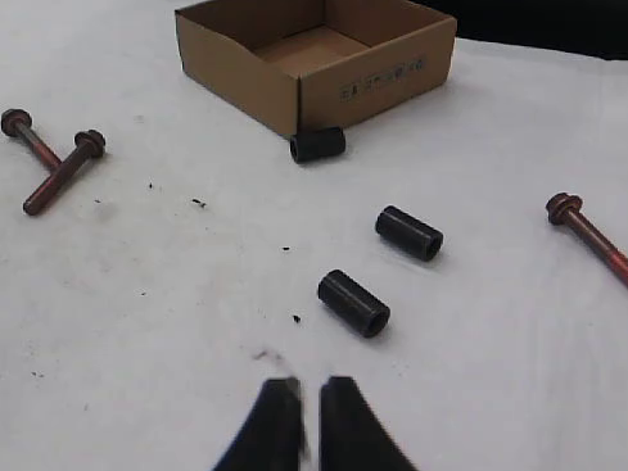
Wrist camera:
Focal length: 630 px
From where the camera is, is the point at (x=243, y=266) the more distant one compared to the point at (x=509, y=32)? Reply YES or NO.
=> NO
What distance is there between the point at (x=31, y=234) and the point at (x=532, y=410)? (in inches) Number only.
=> 10.3
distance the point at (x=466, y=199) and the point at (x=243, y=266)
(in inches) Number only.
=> 5.5
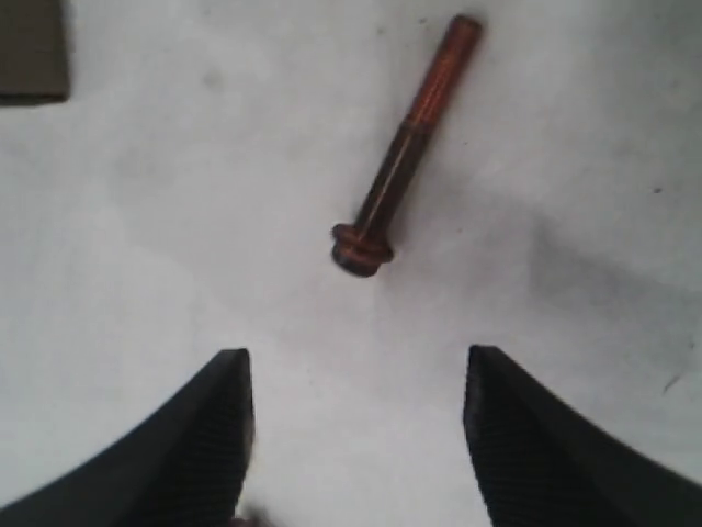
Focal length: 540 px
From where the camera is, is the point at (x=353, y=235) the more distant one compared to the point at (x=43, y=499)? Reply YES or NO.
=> YES
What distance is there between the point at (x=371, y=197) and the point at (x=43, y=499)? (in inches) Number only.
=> 4.6
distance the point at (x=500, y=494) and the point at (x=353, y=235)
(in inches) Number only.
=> 3.4
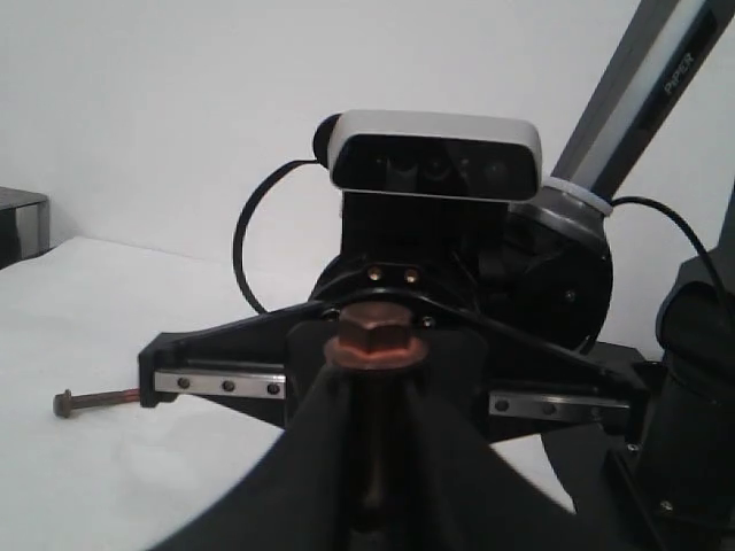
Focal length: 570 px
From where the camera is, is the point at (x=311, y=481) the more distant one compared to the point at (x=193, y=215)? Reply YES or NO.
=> NO
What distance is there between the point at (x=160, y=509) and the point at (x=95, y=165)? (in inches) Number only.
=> 23.0
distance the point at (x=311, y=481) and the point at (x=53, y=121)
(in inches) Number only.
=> 33.5
